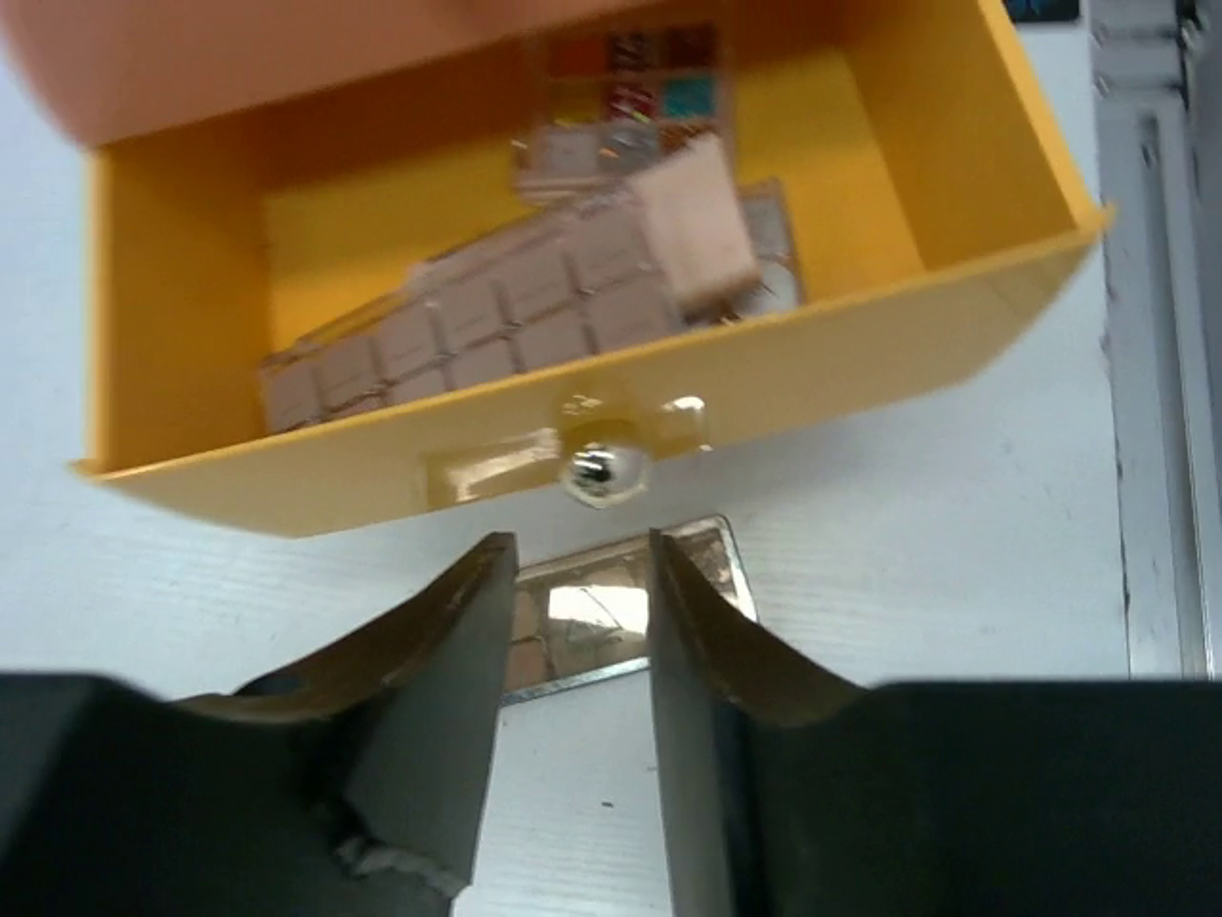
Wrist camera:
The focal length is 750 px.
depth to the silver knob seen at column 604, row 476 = 18.5 cm
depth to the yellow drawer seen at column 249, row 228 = 25.3 cm
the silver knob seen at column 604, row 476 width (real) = 2.2 cm
